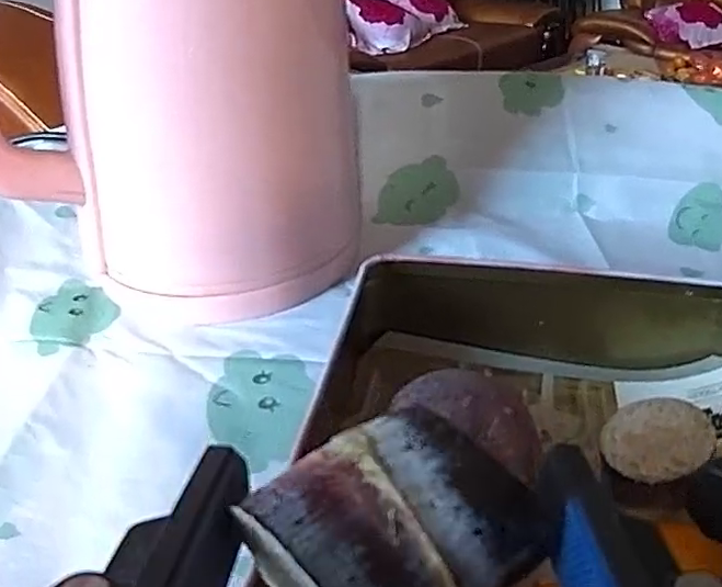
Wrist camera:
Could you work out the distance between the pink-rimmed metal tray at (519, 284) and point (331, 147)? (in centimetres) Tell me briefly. Close to 11.0cm.
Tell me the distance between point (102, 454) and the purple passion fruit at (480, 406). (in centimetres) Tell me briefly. About 13.6cm, straight-line.
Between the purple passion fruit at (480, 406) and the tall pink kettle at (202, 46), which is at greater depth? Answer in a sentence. It's the tall pink kettle.
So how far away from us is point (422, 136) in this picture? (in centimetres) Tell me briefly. 40.2cm, roughly.
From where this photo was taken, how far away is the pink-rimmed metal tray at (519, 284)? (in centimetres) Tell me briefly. 24.1cm.
